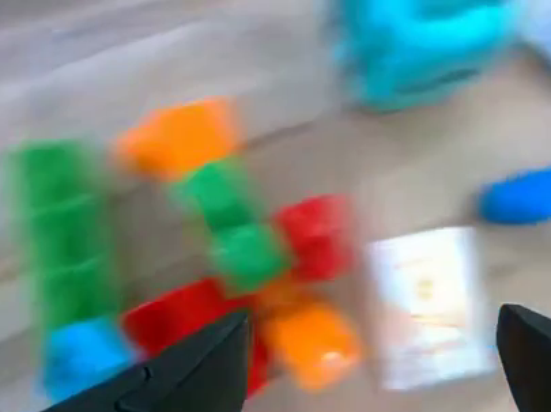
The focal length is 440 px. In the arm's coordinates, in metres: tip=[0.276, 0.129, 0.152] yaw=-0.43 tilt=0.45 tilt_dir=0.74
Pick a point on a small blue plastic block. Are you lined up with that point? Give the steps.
Small blue plastic block: pixel (544, 195)
Where the gripper would land: (318, 300)
Gap right in the picture ≈ 0.145 m
Gap up in the picture ≈ 0.061 m
Picture right, in the arm's axes = (cos(yaw), sin(yaw)) = (cos(-0.43), sin(-0.43)) = (0.909, -0.417)
Picture up, in the arm's axes = (-sin(yaw), cos(yaw)) = (0.417, 0.909)
Move = gap right × picture right + gap up × picture up = 0.145 × (0.909, -0.417) + 0.061 × (0.417, 0.909) = (0.157, -0.005) m
Target = tip + move = (0.276, 0.129) + (0.157, -0.005) = (0.433, 0.124) m
Length of the move = √(0.157² + (-0.005)²) = 0.157 m
Lined up (within 0.02 m)? 0.157 ≥ 0.02, so no
